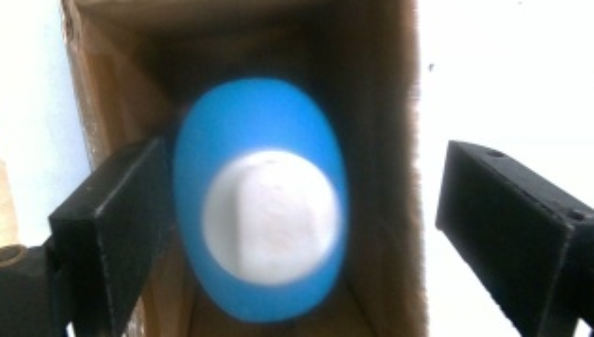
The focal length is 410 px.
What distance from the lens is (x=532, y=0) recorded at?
0.967ft

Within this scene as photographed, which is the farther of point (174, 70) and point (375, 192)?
point (174, 70)

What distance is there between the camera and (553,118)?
0.314 metres

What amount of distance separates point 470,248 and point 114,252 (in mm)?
77

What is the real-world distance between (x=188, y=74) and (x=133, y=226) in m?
0.208

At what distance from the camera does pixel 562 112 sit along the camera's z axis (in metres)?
0.314

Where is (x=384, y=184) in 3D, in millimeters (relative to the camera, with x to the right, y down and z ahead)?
(31, 6, 150)

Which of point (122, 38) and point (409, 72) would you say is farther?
point (122, 38)

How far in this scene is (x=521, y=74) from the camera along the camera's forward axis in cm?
30.4

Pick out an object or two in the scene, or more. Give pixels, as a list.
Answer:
- blue bottle (260, 199)

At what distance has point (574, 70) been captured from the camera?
1.014ft

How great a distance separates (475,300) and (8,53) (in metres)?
0.386

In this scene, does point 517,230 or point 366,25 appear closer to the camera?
point 517,230

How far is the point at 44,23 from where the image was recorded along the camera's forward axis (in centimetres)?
25.8

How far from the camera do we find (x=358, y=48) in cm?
16.2

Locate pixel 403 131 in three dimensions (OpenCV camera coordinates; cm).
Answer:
(3.3, -1.2, 13.1)

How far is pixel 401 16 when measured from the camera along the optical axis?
123 mm

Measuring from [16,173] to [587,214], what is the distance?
32.0cm
